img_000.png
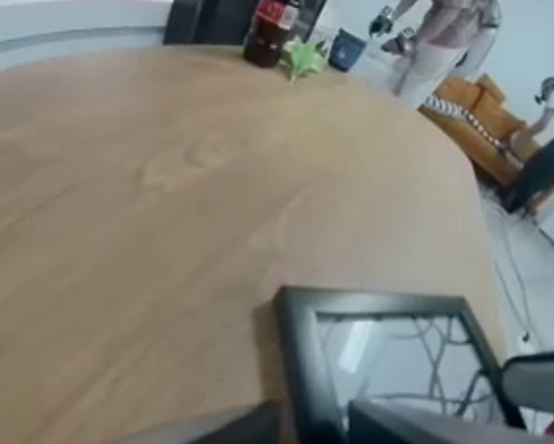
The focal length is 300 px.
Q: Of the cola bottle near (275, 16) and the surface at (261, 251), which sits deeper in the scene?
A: The cola bottle near (275, 16).
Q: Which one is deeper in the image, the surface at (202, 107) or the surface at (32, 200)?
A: The surface at (202, 107), by depth.
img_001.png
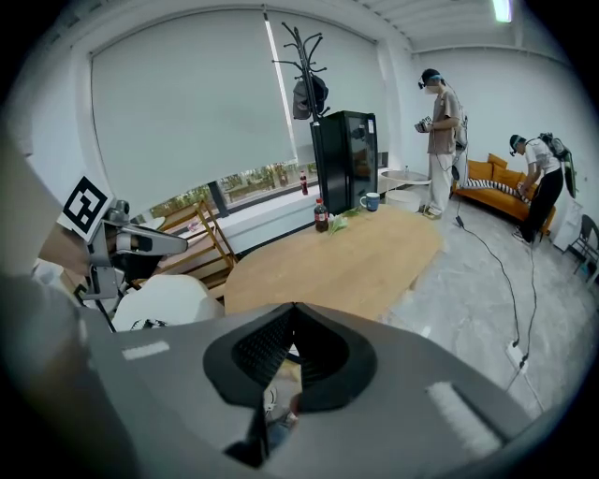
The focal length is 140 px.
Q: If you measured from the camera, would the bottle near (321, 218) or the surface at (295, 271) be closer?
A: The surface at (295, 271) is in front.
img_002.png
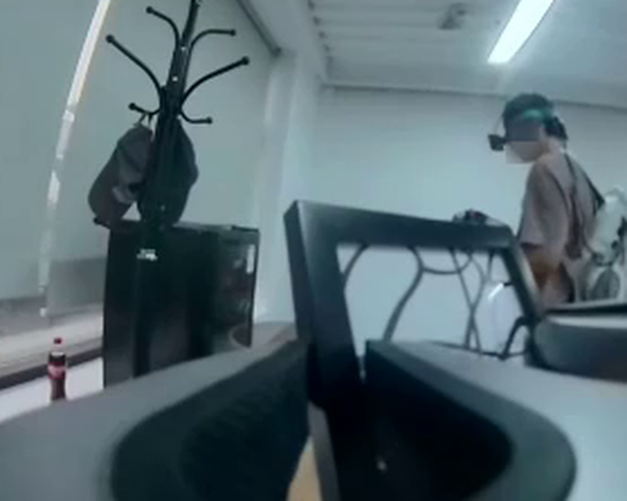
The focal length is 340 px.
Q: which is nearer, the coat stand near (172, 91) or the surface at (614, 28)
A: Pretty sure it's the coat stand near (172, 91).
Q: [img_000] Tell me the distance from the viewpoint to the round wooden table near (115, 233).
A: The depth is 5.4in.
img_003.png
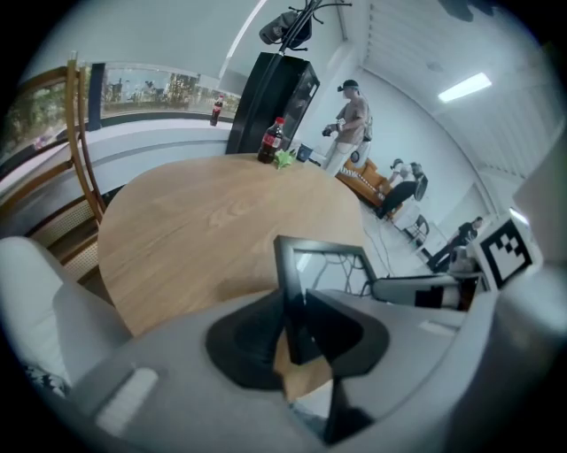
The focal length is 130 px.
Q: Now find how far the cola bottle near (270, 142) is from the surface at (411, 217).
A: roughly 142.4in
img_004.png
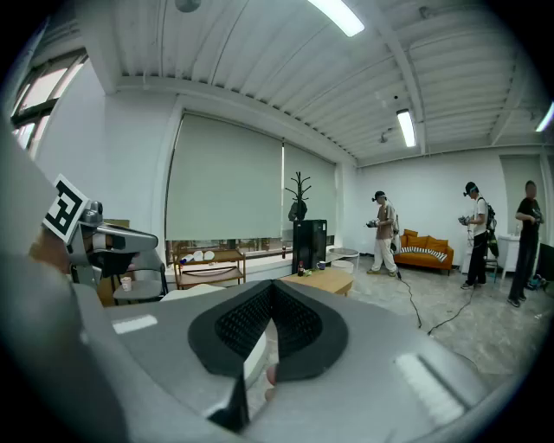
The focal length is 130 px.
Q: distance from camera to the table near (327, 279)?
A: 46.7in or so.
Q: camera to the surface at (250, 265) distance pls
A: Close to 68.7in.
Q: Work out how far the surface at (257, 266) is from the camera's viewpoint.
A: Depth: 68.7in.
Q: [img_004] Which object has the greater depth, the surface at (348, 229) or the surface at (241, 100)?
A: The surface at (348, 229) lies farther out.
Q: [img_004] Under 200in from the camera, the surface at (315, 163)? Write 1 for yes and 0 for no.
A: 1
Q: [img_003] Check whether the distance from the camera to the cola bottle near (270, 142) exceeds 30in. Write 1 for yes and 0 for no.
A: 0
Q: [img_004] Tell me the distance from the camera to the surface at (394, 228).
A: Somewhere near 78.3in.
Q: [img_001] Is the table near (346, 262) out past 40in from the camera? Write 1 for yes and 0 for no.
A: 0
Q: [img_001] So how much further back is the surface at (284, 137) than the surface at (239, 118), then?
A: 9.5in behind.
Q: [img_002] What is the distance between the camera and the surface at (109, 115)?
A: Approximately 43.5in.
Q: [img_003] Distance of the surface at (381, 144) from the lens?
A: Looks like 92.6in.
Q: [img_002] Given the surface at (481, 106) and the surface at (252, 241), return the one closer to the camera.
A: The surface at (252, 241) is closer.
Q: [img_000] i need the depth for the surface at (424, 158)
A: Looks like 17.5in.
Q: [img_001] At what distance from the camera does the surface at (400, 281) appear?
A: The depth is 14.0in.
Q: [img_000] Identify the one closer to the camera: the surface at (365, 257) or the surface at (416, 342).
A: Looks like the surface at (416, 342).
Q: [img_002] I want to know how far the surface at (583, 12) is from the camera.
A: Around 65.0in.
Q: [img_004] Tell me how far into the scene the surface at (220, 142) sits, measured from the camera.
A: Approximately 64.7in.
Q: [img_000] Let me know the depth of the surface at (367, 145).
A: About 14.4in.
